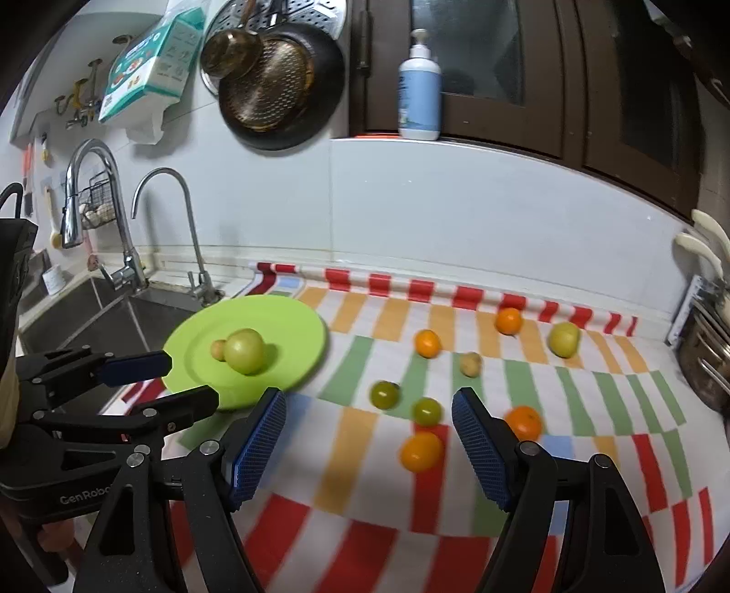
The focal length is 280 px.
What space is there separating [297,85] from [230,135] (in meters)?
0.18

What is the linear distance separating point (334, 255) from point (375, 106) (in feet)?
0.89

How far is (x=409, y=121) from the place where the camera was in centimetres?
32.9

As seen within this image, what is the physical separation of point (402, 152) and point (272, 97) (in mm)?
210

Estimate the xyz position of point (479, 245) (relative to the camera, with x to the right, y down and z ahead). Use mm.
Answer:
(167, -104, 394)

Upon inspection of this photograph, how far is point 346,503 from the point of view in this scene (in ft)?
0.60

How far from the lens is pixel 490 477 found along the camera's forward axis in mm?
71

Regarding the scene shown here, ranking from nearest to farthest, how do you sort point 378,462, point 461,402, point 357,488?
point 461,402 → point 357,488 → point 378,462

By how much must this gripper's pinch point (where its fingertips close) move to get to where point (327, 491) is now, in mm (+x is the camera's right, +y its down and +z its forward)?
(-35, 106, 63)

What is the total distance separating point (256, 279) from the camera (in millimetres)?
502

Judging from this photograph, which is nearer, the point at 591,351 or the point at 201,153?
the point at 591,351

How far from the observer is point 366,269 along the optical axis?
44.6 cm

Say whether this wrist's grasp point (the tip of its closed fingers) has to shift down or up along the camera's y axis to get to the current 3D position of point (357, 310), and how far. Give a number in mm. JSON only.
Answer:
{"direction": "up", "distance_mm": 42}

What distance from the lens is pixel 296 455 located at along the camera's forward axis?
220 millimetres

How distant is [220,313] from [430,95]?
17.39 inches

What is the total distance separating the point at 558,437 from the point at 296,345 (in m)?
0.32

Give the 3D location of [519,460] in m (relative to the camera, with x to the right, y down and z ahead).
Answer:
(0.045, 0.044, 0.067)

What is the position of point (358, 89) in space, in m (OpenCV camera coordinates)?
(-0.017, -0.375, 0.358)

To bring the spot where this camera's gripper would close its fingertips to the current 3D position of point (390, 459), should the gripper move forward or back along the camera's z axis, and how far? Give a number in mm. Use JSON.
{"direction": "forward", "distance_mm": 91}

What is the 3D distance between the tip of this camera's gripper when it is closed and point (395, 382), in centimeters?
17.8

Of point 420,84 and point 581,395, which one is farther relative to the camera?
point 420,84

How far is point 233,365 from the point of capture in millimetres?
277

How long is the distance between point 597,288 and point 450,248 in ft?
0.92

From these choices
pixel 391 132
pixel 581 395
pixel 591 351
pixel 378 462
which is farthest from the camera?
pixel 391 132

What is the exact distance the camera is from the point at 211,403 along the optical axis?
12.9 centimetres

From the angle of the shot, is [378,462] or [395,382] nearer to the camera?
[378,462]

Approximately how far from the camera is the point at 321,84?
0.934 feet
